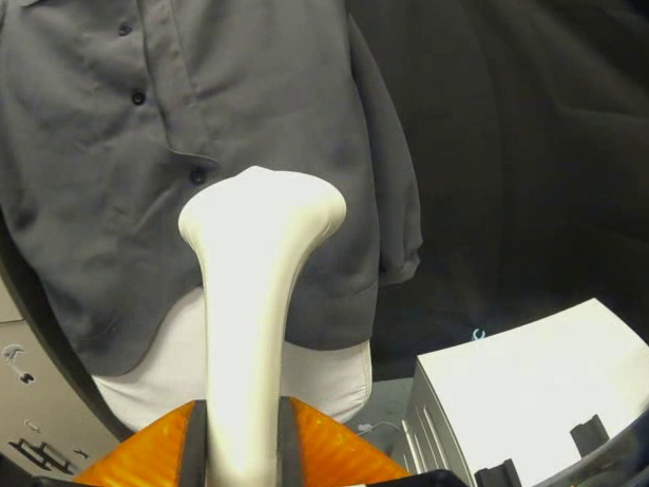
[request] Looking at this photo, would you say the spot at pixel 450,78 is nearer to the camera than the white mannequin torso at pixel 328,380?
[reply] No
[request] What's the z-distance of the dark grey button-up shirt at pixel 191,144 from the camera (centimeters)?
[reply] 28.5
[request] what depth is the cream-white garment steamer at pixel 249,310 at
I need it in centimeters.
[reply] 13.6
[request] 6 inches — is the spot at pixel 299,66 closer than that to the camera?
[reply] No
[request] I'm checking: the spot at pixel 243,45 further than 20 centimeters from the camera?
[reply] Yes
